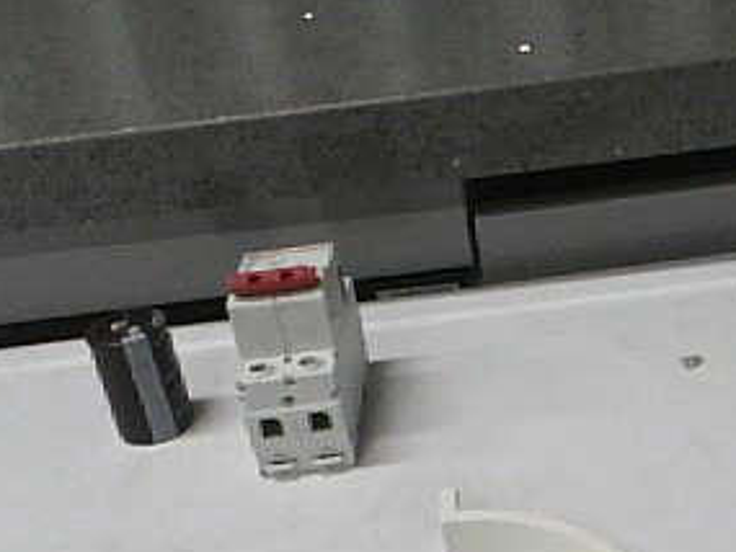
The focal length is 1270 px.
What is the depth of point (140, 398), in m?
0.483
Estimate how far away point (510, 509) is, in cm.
42.9
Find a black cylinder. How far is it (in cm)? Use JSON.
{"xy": [130, 344], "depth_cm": 47.4}
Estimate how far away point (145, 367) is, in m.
0.478
